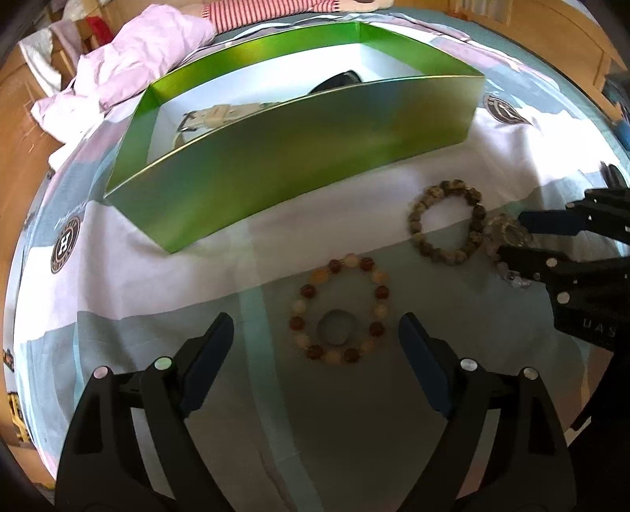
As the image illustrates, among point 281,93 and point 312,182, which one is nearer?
point 312,182

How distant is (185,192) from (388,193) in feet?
0.413

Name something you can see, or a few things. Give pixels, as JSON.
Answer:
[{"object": "red-and-cream bead bracelet", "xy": [341, 309]}]

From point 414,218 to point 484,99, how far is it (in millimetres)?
250

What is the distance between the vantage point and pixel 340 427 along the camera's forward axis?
95mm

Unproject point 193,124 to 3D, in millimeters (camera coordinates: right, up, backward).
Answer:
(-80, 83, -129)

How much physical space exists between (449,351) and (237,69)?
316 mm

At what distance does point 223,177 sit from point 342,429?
145mm

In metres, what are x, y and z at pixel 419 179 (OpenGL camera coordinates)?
(0.075, 0.051, -0.157)

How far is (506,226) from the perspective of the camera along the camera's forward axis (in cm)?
13.4

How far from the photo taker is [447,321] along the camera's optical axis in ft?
0.375

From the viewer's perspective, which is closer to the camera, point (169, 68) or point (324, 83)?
point (324, 83)

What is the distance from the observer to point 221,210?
5.51 inches

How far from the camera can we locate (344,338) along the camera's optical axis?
117 millimetres

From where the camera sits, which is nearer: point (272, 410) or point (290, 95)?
point (272, 410)

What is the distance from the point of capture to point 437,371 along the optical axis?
6.9 centimetres

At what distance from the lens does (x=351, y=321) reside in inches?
4.77

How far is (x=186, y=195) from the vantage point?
0.389 ft
